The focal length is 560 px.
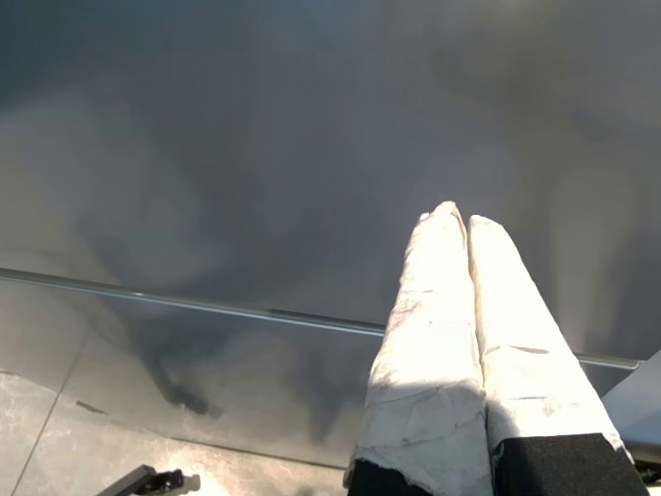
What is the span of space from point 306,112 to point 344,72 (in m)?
0.03

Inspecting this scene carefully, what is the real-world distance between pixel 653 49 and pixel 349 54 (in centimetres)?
9.0

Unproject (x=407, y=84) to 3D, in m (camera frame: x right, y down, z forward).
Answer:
(0.025, -0.054, 0.181)

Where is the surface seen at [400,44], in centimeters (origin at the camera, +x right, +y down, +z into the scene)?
(2.2, -6.2, 16.9)

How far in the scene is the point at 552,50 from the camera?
0.15 m

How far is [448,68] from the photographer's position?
0.17 metres

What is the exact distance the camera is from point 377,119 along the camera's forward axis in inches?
7.86

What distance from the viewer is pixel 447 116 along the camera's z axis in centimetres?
18.8

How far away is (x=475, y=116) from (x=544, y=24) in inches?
1.66

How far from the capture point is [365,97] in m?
0.19

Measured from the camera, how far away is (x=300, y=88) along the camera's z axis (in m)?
0.20

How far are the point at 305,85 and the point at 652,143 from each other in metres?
0.12

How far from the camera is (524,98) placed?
6.78 inches

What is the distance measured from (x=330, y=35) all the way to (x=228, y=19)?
33 mm

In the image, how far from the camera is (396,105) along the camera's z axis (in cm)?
19.1

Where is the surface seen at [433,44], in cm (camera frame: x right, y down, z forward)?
(3.1, -6.1, 16.5)

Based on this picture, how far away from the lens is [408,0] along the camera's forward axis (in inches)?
6.09
